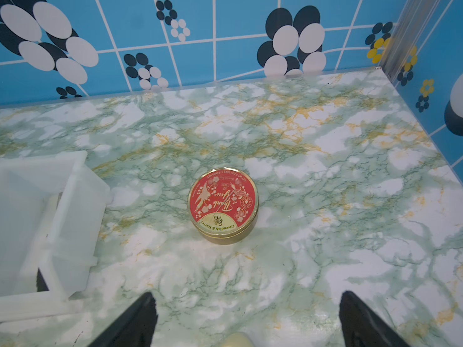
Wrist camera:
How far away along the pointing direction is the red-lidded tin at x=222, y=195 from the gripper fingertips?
About 19 centimeters.
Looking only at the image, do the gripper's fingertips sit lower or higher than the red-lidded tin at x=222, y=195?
Lower.
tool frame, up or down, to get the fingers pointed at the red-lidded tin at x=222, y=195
Down.
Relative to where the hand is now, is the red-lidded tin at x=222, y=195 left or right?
Left.
